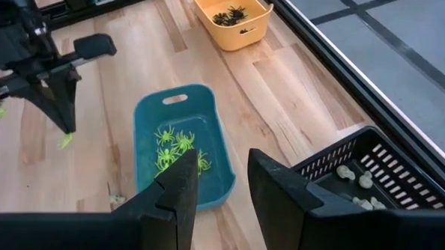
> Relative to the fingertips, is the orange rectangular plastic bin seen at (259, 22) or the teal rectangular plastic bin seen at (146, 116) nearer?
teal rectangular plastic bin
> Find: distance between gripper tips and the black slotted plastic basket seen at (386, 157). Answer in mm. Digits only.
232
